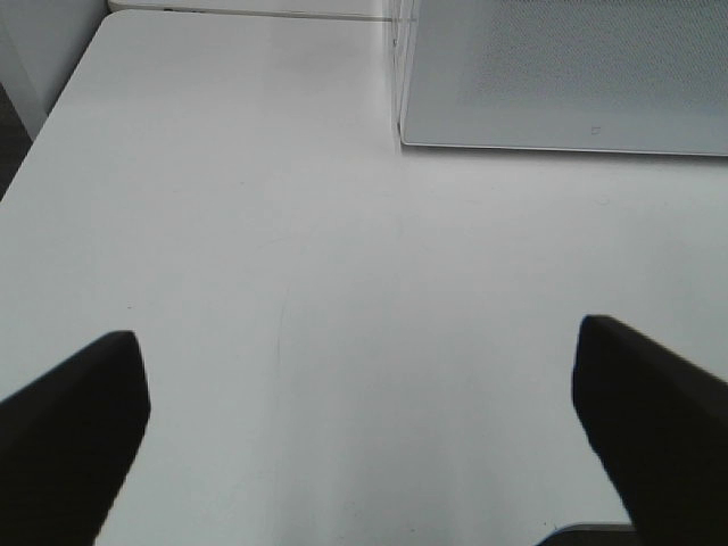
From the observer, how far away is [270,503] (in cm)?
34.0

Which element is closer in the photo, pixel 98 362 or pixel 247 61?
pixel 98 362

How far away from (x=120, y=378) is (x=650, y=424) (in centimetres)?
9.6

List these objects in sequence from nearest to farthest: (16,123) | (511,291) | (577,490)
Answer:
(577,490) → (511,291) → (16,123)

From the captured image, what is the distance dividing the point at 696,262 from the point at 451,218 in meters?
0.204

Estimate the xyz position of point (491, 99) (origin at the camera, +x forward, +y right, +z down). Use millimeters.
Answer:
(491, 113, -129)

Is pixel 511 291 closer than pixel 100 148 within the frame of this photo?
Yes

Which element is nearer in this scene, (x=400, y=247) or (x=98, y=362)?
(x=98, y=362)

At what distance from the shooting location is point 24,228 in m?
0.468

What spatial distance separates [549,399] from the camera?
0.390 m

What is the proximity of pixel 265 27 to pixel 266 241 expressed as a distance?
33.3cm

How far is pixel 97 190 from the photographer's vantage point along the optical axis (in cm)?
49.8

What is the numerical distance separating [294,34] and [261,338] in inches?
16.15

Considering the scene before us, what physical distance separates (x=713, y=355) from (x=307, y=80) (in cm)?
45.6

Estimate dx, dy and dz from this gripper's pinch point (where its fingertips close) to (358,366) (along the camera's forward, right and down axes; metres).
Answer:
(0.279, -0.002, 0.053)

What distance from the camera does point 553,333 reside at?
1.385ft

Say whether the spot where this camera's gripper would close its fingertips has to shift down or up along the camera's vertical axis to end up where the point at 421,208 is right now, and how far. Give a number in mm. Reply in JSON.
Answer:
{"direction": "up", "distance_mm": 67}

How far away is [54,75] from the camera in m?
0.586

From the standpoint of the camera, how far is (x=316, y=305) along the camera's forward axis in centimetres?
43.0

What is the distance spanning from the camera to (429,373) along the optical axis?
39.8cm

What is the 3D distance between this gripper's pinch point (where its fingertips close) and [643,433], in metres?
0.054

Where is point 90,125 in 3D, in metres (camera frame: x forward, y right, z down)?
(0.551, -0.264, -0.119)

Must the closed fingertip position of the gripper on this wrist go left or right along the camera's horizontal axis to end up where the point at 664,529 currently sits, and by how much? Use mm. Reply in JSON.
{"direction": "right", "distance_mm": 50}

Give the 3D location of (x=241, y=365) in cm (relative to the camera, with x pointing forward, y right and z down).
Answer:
(39.7, -8.5, 8.3)

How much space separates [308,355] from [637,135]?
14.26 inches

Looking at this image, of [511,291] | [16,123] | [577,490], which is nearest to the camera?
[577,490]

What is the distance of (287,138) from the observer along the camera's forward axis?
1.812ft
